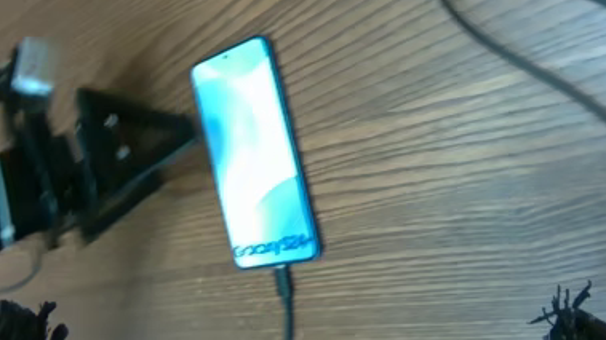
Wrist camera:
the surface at (x=245, y=281) camera depth (cm):
39.9
distance camera to the surface at (x=232, y=11) (cm):
37.7
the surface at (x=87, y=273) depth estimate (cm):
50.9
